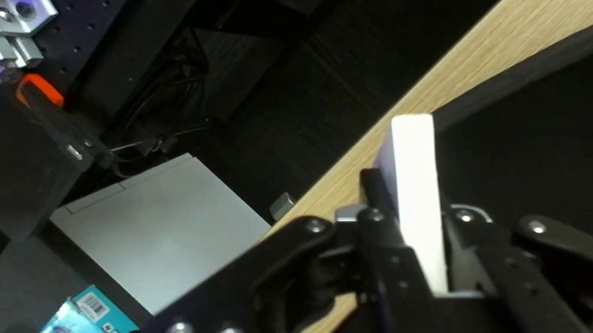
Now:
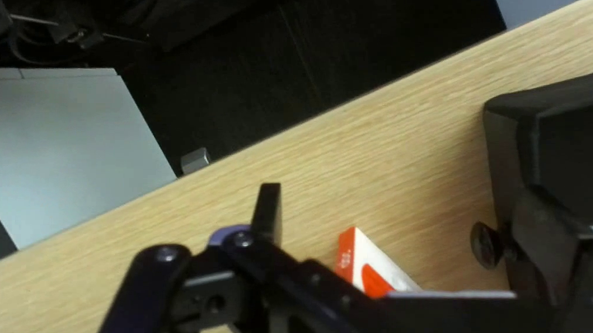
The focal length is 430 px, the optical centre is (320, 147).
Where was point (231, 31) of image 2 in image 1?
[271, 82]
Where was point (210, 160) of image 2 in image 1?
[293, 201]
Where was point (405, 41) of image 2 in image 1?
[428, 28]
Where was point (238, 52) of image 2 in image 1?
[283, 98]
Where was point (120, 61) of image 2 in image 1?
[192, 145]
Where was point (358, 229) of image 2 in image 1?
hidden
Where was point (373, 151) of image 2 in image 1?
hidden
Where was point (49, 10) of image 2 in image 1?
[133, 134]
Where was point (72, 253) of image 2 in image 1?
hidden
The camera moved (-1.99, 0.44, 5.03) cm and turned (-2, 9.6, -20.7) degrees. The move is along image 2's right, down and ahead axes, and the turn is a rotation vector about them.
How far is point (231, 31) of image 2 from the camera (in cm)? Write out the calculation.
Match in image 1: (271, 82)
Lens distortion: small
Without the rotation = (271, 82) rotated by (2, -9.6, 20.7) degrees = (227, 38)
Parallax in y = 38 − 31 = 7 px, too small to triangulate
Depth by eye ≈ 103.4 cm
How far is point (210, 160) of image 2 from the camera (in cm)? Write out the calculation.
Match in image 1: (293, 201)
Lens distortion: small
Without the rotation = (293, 201) rotated by (2, -9.6, 20.7) degrees = (206, 161)
Parallax in x = 206 − 210 = -4 px, too small to triangulate
Depth by eye ≈ 109.6 cm
